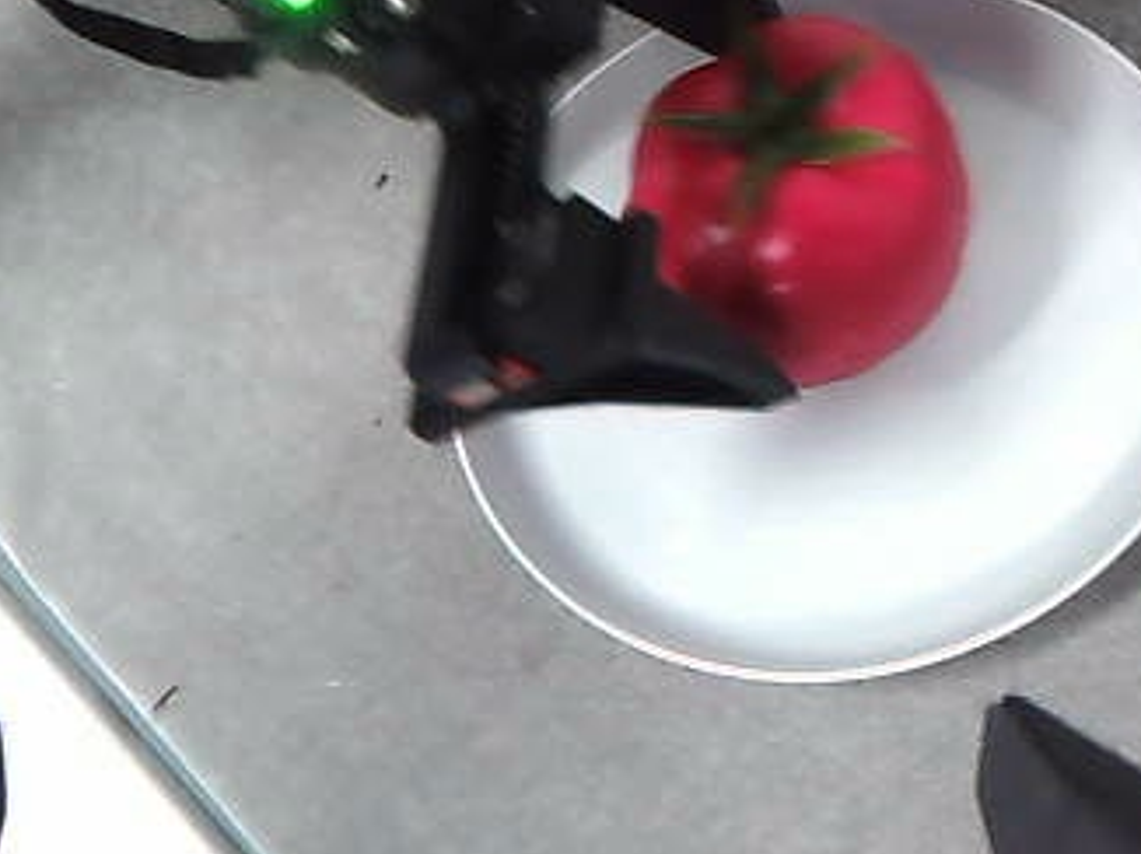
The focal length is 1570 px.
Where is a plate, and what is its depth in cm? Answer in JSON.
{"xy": [995, 488], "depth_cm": 35.9}
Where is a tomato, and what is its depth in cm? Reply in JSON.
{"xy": [803, 208], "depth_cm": 33.6}
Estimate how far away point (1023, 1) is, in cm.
38.7
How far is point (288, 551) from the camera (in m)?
0.424
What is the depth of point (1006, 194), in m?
0.386
